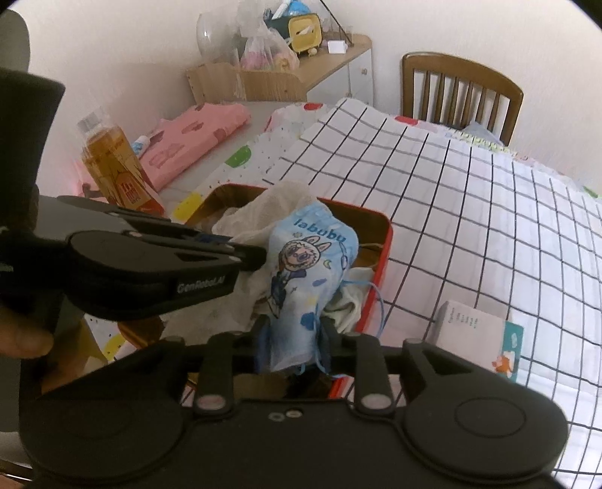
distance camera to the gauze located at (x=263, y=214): 21cm
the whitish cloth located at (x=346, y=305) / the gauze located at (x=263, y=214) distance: 9cm
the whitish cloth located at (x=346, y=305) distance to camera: 17cm
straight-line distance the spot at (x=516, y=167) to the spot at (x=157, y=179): 58cm
